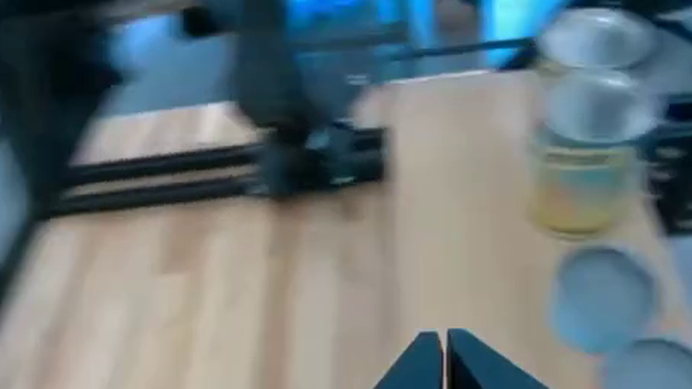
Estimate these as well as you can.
How wide must the gripper open to fit around the shorter can near (600, 117)?

68 millimeters.

Give me the depth of the shorter can near (600, 117).

286 millimeters.

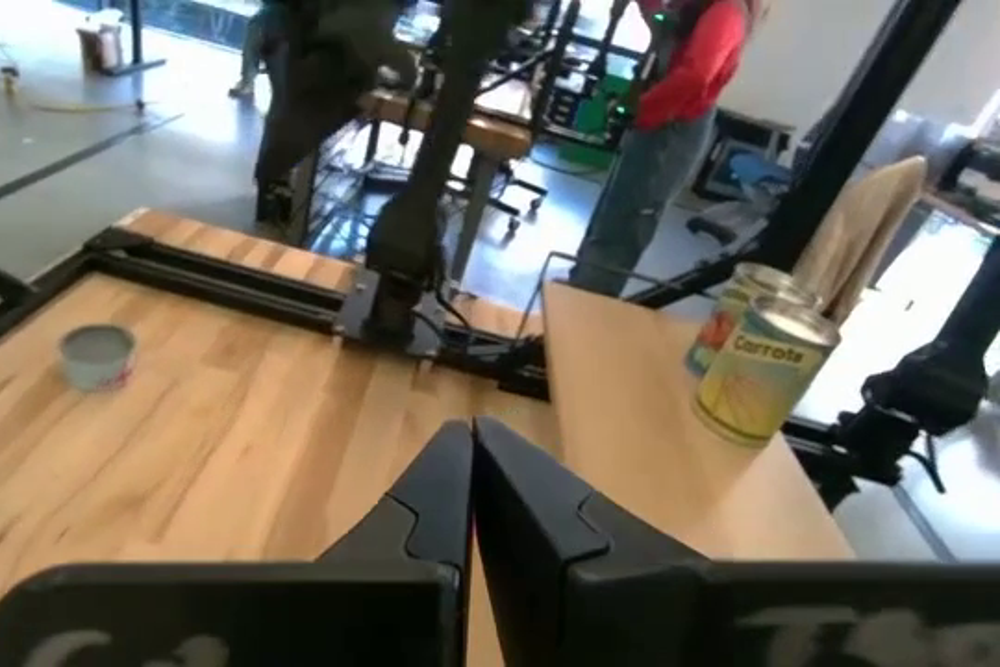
Give me the depth of the can near (780, 345).

428 millimeters.

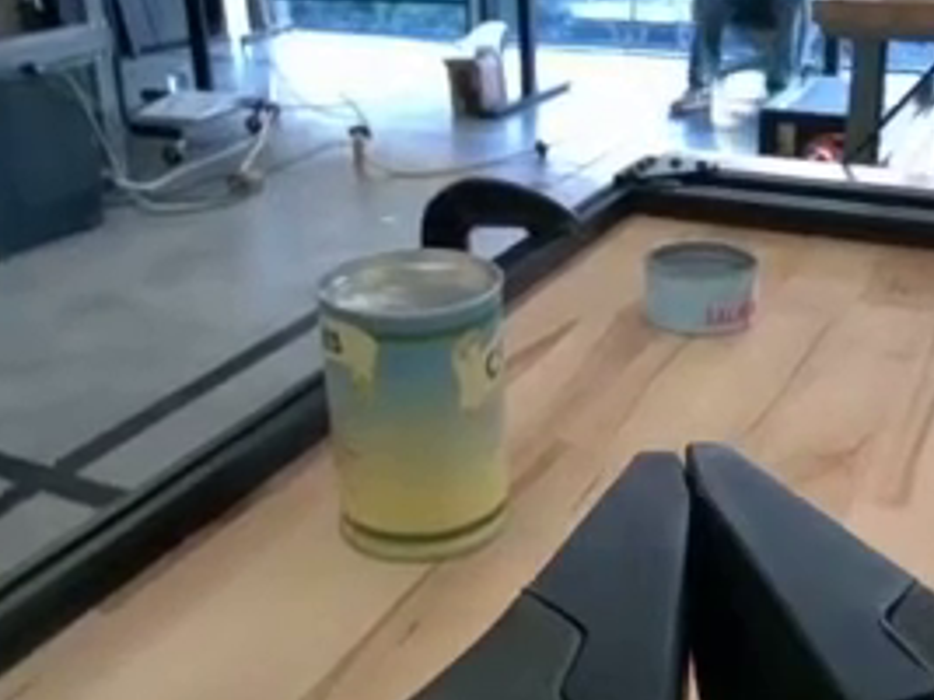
Give me the depth of the can near (411, 302).

397 millimeters.

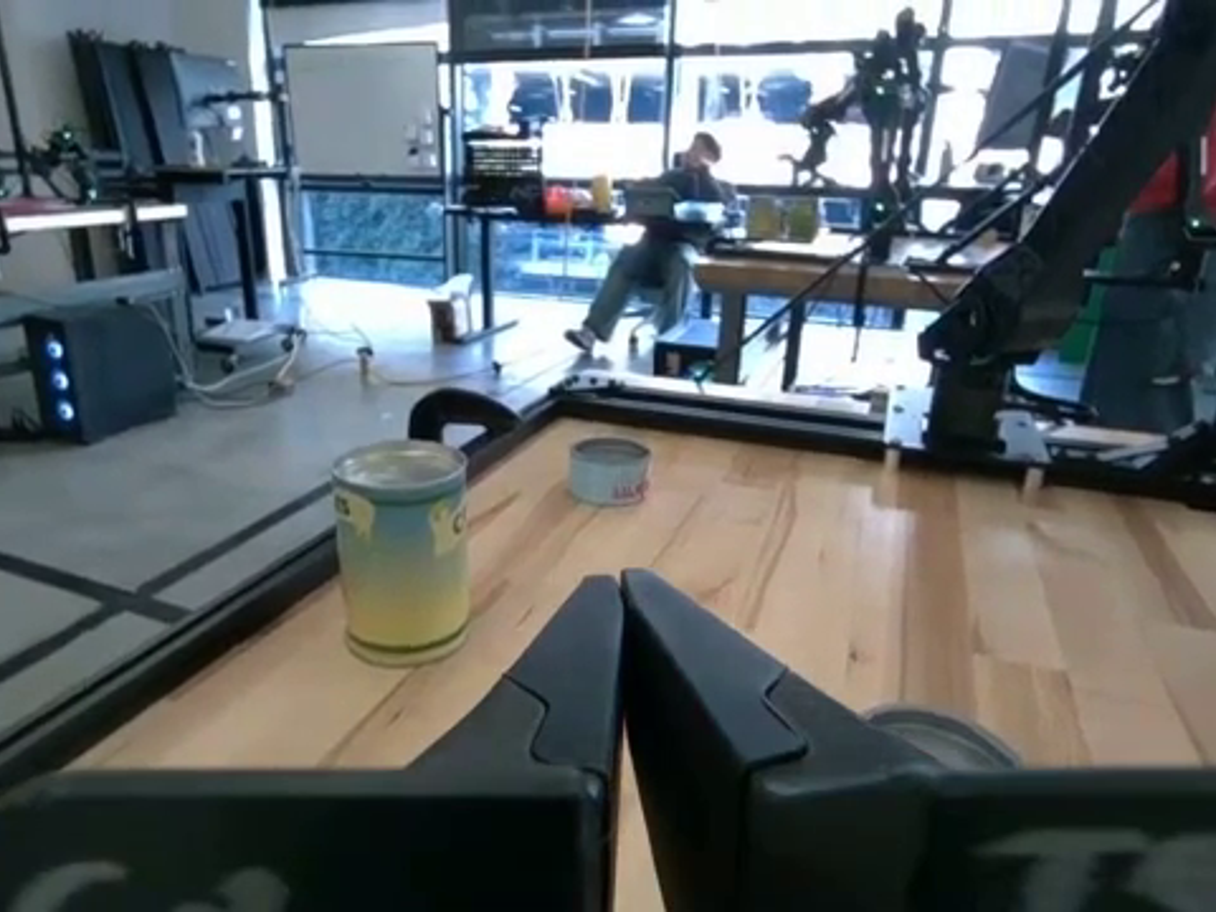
Give me the depth of the can near (399, 480).

395 millimeters.

